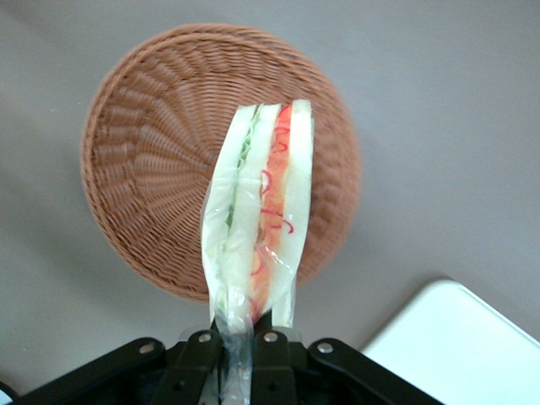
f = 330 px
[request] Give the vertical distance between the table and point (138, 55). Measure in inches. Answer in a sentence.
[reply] It's 2.2 inches up.
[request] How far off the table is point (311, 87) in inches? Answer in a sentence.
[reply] Its height is 2.2 inches.
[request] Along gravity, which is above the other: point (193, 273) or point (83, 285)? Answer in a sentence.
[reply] Point (193, 273) is higher.
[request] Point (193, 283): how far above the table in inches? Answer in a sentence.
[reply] Its height is 1.6 inches.
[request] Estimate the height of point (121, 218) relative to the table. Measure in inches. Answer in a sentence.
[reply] It's 1.5 inches up.
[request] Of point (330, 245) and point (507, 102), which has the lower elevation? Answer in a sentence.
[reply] It's point (507, 102).
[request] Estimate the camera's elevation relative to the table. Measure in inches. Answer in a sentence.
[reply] The camera is at 15.0 inches.
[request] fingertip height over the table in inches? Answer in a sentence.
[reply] The drop is 9.3 inches.
